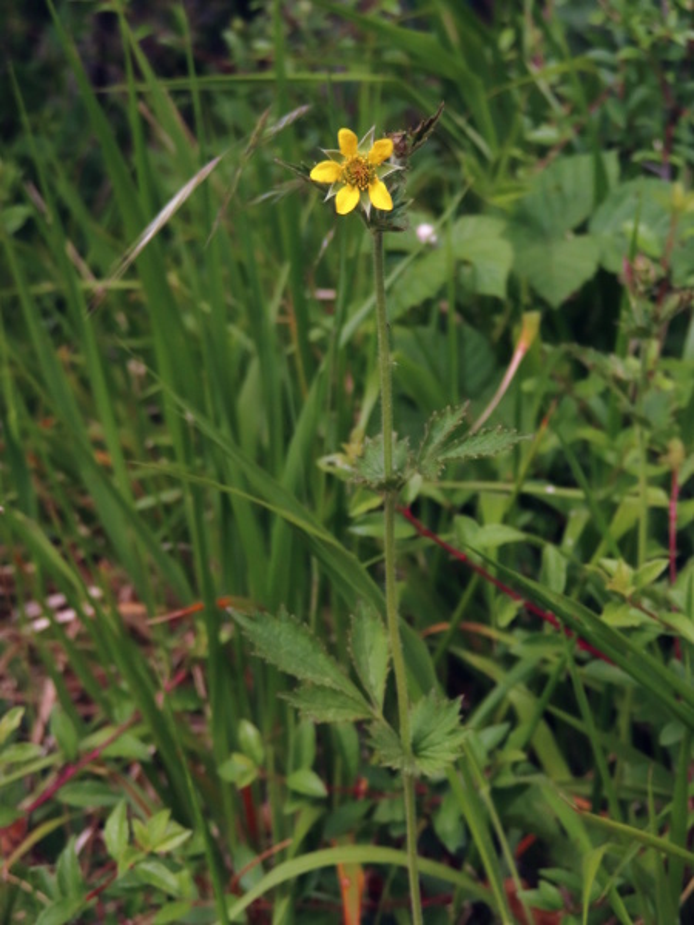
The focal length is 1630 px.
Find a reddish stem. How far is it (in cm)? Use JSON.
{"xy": [498, 583], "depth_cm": 39.5}
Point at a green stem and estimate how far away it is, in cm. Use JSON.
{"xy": [392, 565], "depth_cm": 33.4}
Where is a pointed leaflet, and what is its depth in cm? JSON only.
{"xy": [295, 651], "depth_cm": 35.6}
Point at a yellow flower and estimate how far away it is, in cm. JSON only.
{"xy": [357, 173], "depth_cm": 31.2}
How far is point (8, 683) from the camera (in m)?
0.488
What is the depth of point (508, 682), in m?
0.398
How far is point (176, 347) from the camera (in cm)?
44.1
